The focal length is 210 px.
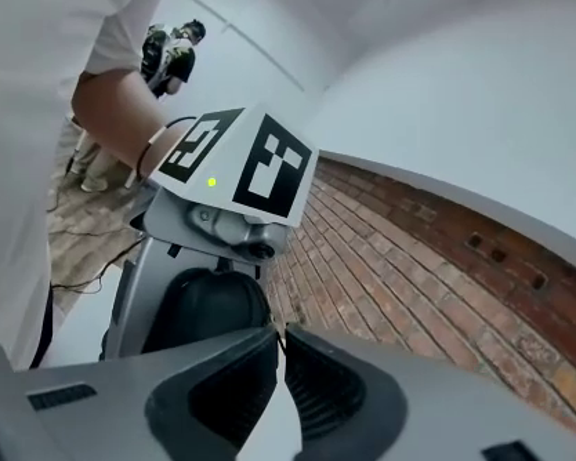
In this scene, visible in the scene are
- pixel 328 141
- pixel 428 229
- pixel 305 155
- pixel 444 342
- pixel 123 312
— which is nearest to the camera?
pixel 123 312

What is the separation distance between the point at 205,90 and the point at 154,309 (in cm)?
263.1

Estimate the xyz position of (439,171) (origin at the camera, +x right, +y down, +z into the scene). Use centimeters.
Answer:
(41.9, -15.8, 48.9)

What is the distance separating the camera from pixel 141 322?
0.100 metres

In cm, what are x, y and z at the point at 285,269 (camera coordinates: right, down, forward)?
(-1.4, 20.5, 107.6)

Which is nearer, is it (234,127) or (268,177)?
(234,127)

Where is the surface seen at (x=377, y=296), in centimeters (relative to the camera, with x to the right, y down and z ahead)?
(27.5, 20.3, 60.2)

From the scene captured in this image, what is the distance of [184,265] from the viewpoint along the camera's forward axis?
12.2cm

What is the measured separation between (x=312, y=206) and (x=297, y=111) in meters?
1.704

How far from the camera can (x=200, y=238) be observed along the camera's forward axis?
0.412ft

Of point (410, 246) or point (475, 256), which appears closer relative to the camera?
point (475, 256)

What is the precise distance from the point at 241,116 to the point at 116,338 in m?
0.143

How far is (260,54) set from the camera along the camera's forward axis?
1941 millimetres

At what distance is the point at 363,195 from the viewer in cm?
92.8

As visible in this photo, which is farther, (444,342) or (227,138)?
(444,342)

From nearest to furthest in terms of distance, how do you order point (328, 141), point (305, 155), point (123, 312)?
point (123, 312) → point (305, 155) → point (328, 141)

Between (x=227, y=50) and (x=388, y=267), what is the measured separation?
8.812 ft

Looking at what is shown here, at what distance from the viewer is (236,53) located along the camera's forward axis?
1.887 m

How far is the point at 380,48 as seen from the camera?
1664 mm

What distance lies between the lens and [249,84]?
6.795 feet

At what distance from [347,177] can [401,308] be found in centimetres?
79.6

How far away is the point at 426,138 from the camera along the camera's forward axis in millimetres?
593

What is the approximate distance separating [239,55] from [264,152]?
269.8 centimetres
